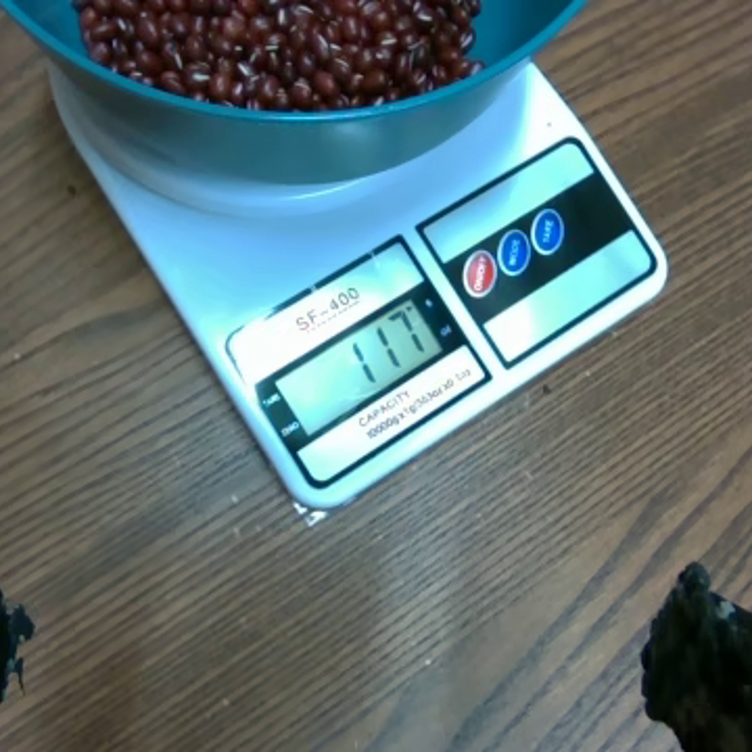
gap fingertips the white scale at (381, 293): 14 cm
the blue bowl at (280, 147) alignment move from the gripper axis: 1 cm left / 5 cm up
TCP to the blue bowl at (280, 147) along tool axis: 9 cm
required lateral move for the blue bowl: Left
